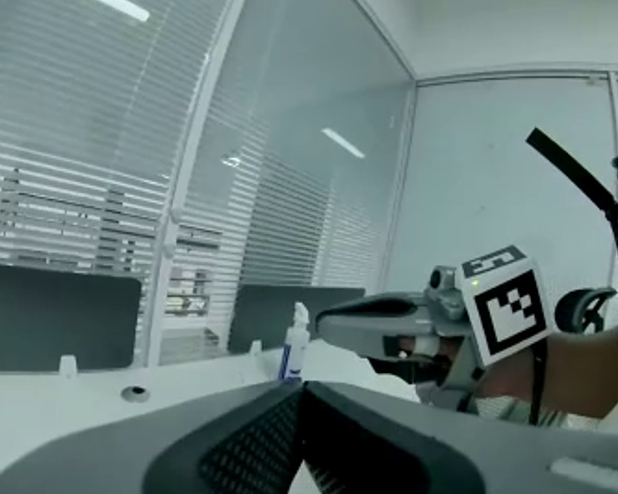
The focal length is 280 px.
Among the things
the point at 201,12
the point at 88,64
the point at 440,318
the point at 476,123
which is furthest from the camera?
the point at 476,123

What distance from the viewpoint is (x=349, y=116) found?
3.921 feet

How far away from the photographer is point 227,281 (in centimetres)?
84.1

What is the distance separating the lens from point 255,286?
34.93 inches

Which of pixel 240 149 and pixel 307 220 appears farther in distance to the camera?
pixel 307 220

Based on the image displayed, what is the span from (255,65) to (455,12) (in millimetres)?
1737

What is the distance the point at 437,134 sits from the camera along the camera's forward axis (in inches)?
59.87

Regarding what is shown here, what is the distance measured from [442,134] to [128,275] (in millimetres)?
1685

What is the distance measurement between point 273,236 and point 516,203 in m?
1.209

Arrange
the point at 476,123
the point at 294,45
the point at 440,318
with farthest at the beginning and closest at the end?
1. the point at 476,123
2. the point at 294,45
3. the point at 440,318

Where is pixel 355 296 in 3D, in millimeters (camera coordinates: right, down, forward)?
(229, 243, 1360)

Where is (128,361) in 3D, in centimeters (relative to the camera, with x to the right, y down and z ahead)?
(-45.4, 29.1, 60.5)

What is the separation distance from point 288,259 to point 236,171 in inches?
14.76

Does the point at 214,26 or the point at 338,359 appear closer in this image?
the point at 214,26

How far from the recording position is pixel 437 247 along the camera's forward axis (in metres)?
1.460

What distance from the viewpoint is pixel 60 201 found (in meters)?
0.479

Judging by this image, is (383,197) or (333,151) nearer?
(333,151)

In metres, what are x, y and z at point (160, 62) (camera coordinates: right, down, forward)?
(-0.377, -0.475, 0.587)

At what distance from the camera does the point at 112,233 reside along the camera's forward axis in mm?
575

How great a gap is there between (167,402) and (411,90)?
2003 mm

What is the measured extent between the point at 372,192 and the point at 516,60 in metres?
1.210

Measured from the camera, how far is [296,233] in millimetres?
1038

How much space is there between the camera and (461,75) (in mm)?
1419
